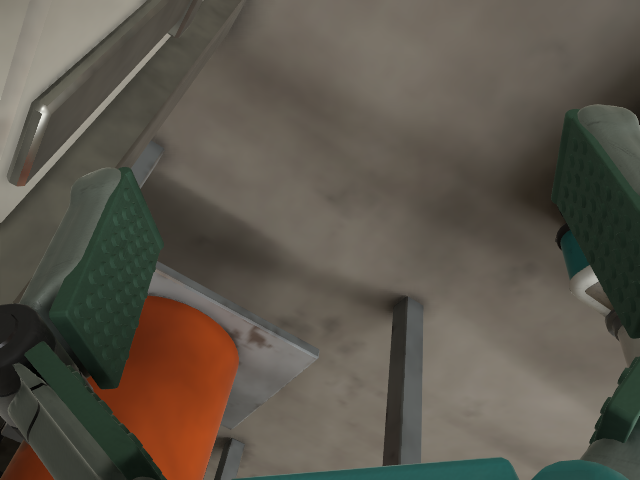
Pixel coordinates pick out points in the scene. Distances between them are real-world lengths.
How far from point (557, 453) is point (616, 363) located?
1.185 ft

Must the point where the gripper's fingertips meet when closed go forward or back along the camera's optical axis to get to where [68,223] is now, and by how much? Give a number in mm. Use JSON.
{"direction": "back", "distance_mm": 18}

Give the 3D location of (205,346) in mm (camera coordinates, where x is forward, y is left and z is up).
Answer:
(833, 166, -155)

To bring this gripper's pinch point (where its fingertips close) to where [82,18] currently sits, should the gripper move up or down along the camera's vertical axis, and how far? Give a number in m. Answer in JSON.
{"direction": "up", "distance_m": 0.091}

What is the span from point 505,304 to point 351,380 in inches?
16.47

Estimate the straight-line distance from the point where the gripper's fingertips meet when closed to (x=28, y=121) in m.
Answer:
0.21

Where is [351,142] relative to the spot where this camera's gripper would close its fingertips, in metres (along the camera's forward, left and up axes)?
(0.789, -0.045, 0.143)

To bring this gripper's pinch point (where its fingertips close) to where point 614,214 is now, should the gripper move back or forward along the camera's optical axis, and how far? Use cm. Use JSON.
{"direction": "back", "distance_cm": 3.0}

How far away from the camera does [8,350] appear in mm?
93

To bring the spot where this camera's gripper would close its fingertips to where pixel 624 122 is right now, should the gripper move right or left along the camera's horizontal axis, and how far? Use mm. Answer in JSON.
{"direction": "right", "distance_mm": 55}

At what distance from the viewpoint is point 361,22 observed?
0.80 meters

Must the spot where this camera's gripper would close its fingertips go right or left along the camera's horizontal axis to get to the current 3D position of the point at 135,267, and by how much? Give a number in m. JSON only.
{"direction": "left", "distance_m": 0.048}

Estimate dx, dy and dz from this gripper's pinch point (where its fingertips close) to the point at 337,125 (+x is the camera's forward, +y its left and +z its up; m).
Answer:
(0.773, -0.021, 0.167)

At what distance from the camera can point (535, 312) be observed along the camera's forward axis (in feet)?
3.63

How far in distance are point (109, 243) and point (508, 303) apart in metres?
1.07

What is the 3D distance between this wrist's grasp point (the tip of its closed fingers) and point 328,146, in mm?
812

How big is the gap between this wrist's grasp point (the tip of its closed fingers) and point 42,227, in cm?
31.4

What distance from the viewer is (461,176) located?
3.069 ft

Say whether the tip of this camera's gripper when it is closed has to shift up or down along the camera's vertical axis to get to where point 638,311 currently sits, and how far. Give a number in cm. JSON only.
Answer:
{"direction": "down", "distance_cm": 2.7}

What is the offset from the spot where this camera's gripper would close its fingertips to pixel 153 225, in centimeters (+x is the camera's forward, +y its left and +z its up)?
(0.4, 4.7, -1.1)
